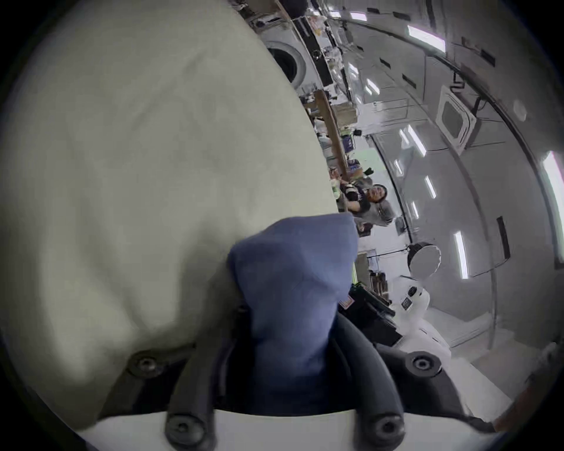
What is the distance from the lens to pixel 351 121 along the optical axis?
123.9 centimetres

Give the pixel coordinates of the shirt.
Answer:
(293,292)

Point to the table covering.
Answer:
(137, 167)
